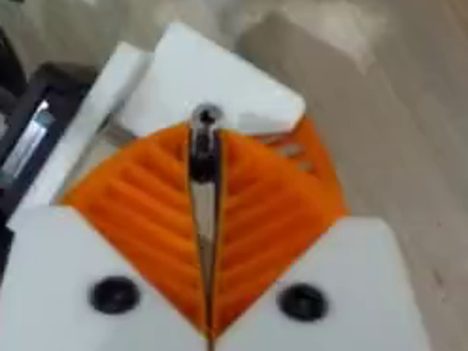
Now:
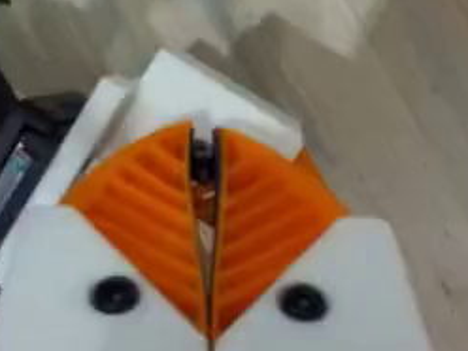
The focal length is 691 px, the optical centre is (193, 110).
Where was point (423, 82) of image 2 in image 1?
[417, 78]
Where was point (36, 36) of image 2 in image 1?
[48, 34]
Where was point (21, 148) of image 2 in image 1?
[44, 108]
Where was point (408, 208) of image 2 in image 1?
[402, 200]
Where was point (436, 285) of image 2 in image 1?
[429, 276]
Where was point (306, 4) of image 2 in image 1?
[306, 4]
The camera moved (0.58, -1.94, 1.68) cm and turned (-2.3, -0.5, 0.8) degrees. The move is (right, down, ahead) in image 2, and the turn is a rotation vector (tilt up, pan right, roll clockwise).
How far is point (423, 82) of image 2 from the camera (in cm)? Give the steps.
In image 1: (417, 78)
Lens distortion: small
Without the rotation = (417, 78) rotated by (2.3, 0.5, -0.8) degrees = (424, 47)
Shift in y = 47 - 82 = -35 px
Pixels from centre = 47 - 110 = -63 px
Depth = (focal length * move down - pixels from centre * move ahead) / shift = (691 * (-1.94) - (-63) * 1.68) / (-35) = (-1340.54 - (-105.84)) / (-35) = -1234.7 / (-35) = 35.3 cm
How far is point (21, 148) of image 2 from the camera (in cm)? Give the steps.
In image 1: (44, 108)
Lens distortion: small
Without the rotation = (44, 108) rotated by (2.3, 0.5, -0.8) degrees = (50, 82)
Shift in y = 82 - 148 = -66 px
Pixels from centre = 82 - 110 = -28 px
Depth = (focal length * move down - pixels from centre * move ahead) / shift = (691 * (-1.94) - (-28) * 1.68) / (-66) = (-1340.54 - (-47.04)) / (-66) = -1293.5 / (-66) = 19.6 cm
